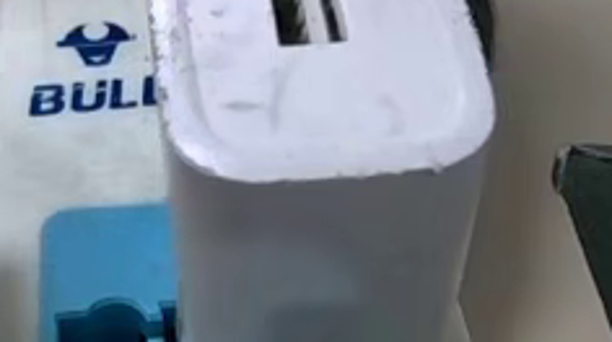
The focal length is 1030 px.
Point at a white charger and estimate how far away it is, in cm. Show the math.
Pixel: (317, 154)
Endpoints: (169, 188), (484, 157)
Size in pixels = √((484 - 169)² + (188 - 157)²) = 317 px
Physical size ≈ 2.3 cm
Distance from the camera = focal length · physical size / size in pixels = 1030 · 2.3 / 317 = 7.5 cm
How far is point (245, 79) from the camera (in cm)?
7.8
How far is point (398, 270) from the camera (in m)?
0.076
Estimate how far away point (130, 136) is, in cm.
12.8
